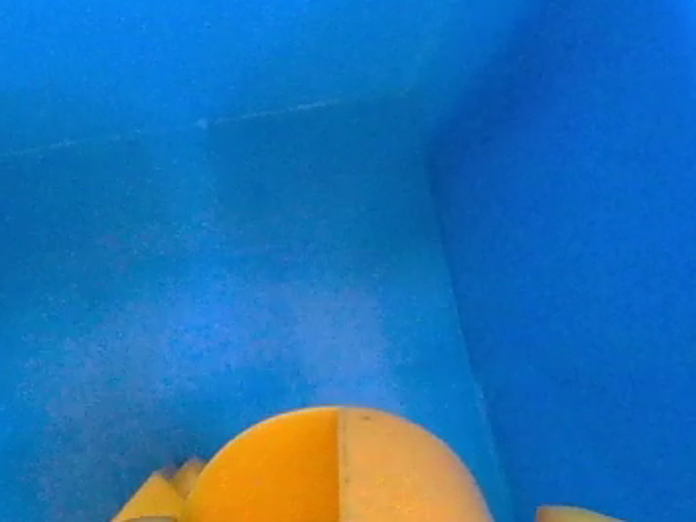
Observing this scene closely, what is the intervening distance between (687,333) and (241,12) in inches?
3.60

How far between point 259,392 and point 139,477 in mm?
32

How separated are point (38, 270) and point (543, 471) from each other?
119 millimetres

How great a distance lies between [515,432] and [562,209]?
6.0 centimetres

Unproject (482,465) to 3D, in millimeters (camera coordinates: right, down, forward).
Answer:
(31, 48, 180)

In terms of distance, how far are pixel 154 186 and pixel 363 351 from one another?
62 mm

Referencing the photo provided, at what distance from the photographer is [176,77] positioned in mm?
158

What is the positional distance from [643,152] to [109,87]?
0.343 feet

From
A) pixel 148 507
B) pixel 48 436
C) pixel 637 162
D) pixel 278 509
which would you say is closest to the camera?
pixel 278 509

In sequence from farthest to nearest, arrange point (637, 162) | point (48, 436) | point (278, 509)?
point (48, 436) > point (637, 162) > point (278, 509)

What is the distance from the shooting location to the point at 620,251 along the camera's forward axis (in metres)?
0.12

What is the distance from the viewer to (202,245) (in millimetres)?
180

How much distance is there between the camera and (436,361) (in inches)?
7.22

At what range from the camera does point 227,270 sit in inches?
7.09

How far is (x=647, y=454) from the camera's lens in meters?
0.12

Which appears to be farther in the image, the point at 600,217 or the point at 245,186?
the point at 245,186

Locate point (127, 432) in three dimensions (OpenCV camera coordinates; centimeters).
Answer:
(-4.9, 3.8, 17.1)

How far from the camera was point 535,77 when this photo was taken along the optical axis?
130 millimetres

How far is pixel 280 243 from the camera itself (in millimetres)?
183

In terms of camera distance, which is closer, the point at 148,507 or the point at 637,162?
the point at 637,162

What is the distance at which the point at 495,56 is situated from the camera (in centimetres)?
14.3

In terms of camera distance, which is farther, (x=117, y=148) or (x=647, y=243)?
(x=117, y=148)

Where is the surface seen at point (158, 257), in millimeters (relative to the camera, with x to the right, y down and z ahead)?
(-44, -1, 179)
